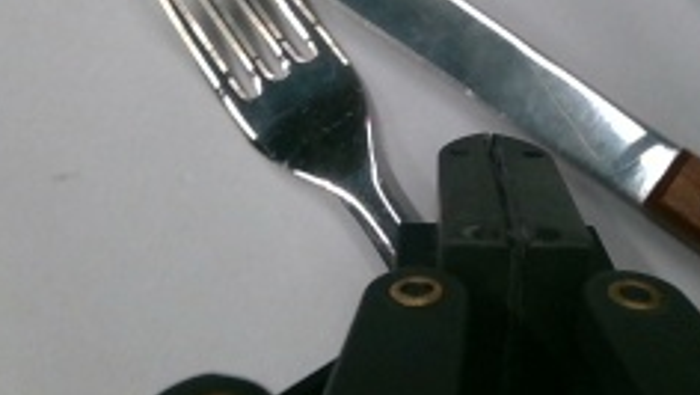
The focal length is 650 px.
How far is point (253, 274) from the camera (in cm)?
11.4
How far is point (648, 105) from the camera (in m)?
0.119
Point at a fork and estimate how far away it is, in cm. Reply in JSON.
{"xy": [268, 57], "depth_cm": 12.6}
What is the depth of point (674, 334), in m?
0.064
